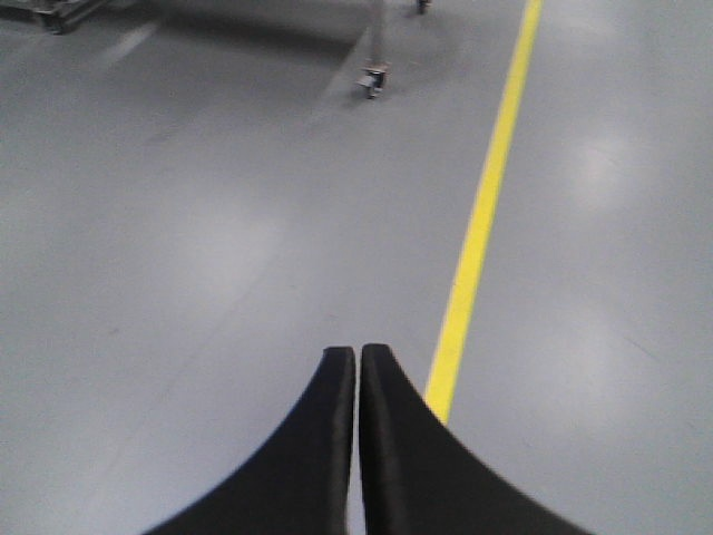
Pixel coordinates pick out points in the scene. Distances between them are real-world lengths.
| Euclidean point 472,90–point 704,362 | 1.18 m |
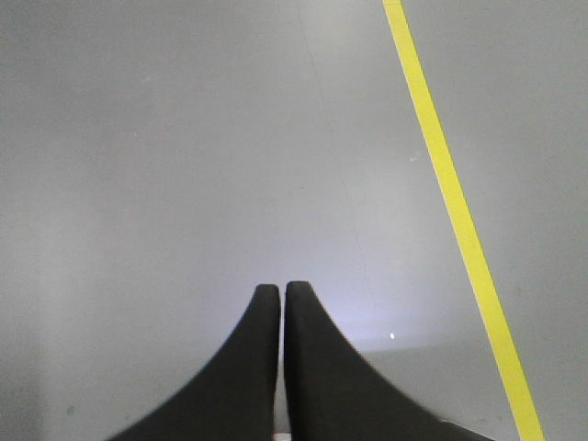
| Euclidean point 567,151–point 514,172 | 0.17 m |
